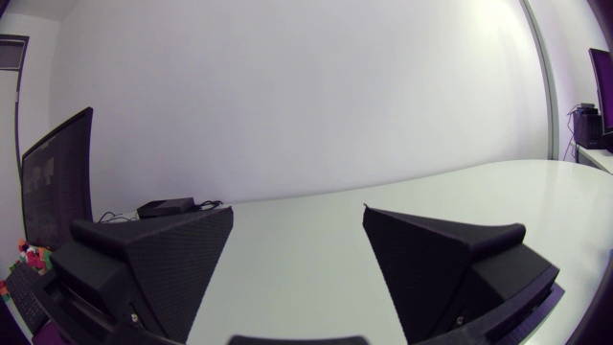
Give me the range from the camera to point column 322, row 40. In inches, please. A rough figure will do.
Approximately 28 in.
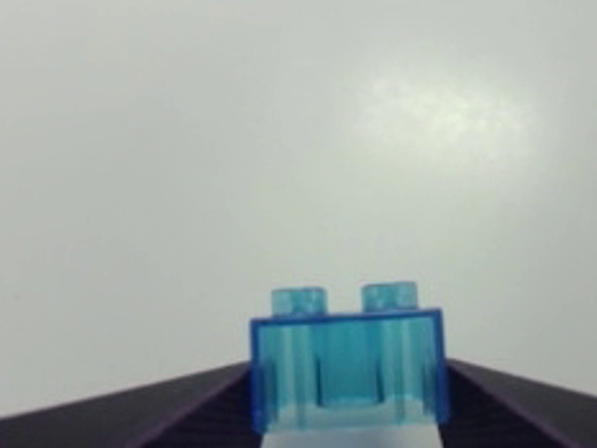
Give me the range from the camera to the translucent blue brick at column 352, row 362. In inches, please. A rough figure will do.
Approximately 4 in.
